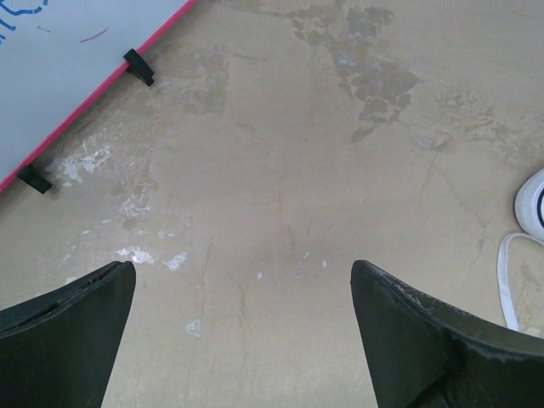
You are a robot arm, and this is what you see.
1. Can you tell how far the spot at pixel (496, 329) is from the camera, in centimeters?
~8.2 centimeters.
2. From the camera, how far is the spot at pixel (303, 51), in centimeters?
~42.4 centimeters.
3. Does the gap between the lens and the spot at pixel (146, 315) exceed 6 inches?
Yes.
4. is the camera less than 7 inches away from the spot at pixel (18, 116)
No.
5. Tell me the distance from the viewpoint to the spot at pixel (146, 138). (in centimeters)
~38.5 centimeters.
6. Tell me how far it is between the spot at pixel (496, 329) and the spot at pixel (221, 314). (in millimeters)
~320 millimeters.
